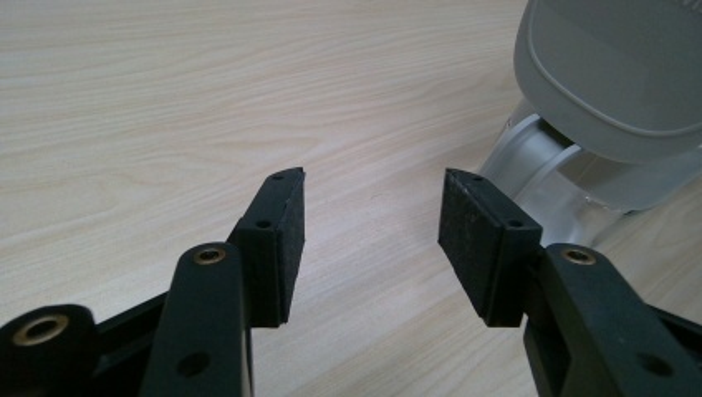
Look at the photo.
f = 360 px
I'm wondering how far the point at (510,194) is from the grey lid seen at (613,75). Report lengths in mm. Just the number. 55
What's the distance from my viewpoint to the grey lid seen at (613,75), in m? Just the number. 0.114
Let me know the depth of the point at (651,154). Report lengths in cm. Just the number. 11.2
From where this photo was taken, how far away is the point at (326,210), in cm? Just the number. 21.1
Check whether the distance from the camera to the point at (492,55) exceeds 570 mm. Nope.
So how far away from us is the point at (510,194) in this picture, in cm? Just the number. 14.9
